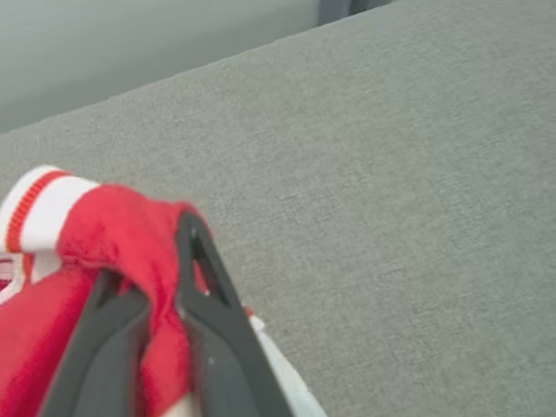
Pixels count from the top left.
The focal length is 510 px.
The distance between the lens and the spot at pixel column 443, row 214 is 32.4 cm.
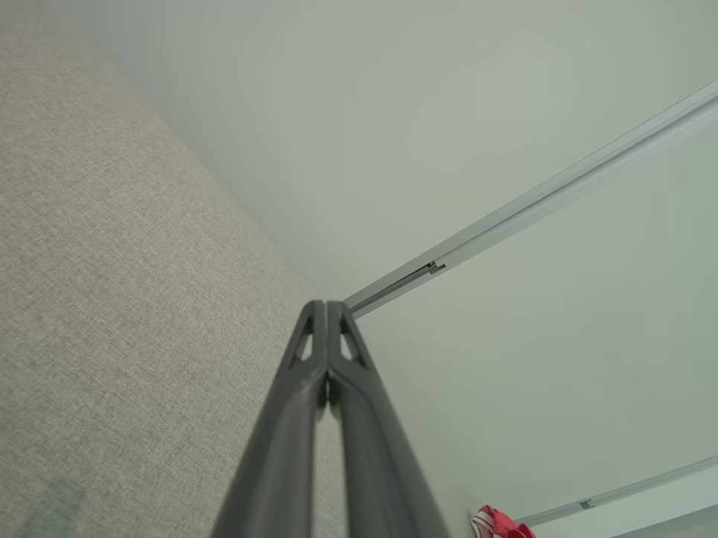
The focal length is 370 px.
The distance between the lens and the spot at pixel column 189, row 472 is 17.6 cm.
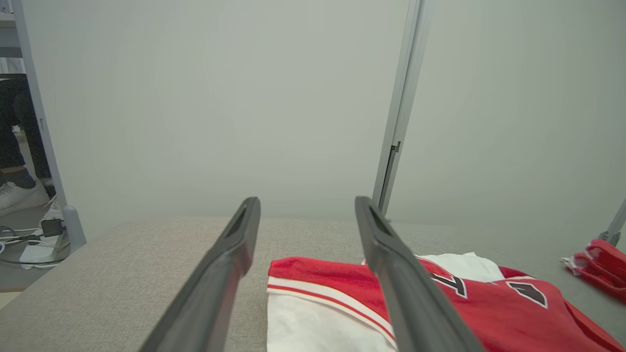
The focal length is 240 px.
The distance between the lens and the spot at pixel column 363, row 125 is 70.3 cm.
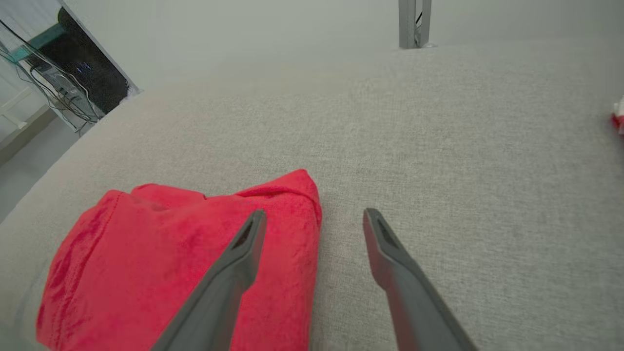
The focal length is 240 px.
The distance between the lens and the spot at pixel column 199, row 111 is 35.1 cm.
